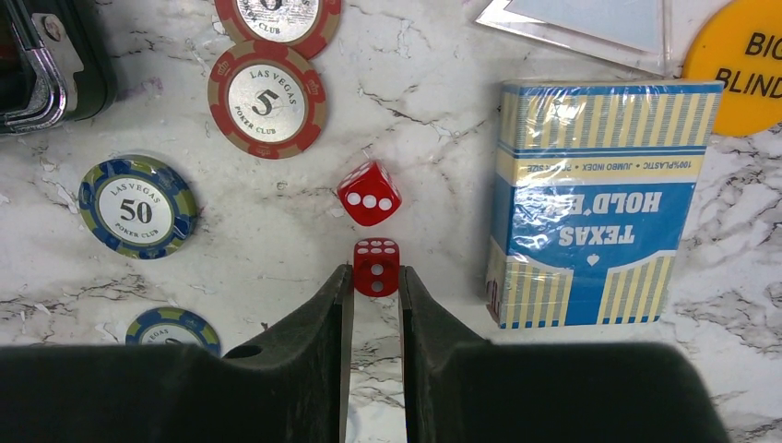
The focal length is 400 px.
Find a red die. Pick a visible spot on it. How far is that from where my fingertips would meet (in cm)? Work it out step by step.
Where the fingertips would meet: at (379, 274), depth ≈ 14.9 cm
Red die: at (367, 193), depth ≈ 13.7 cm
Ahead = object depth − fingertip depth = 13.7 − 14.9 = -1.2 cm
Right of the fingertips ≈ -0.4 cm
Down from the fingertips ≈ -2.9 cm
Total distance = √(ahead² + right² + down²) = √((-1.2)² + (-0.4)² + (-2.9)²) = 3.2 cm
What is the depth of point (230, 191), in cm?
15.2
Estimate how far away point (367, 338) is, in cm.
18.1
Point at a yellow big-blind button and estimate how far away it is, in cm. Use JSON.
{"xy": [734, 55], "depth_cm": 13.7}
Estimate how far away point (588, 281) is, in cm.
14.8
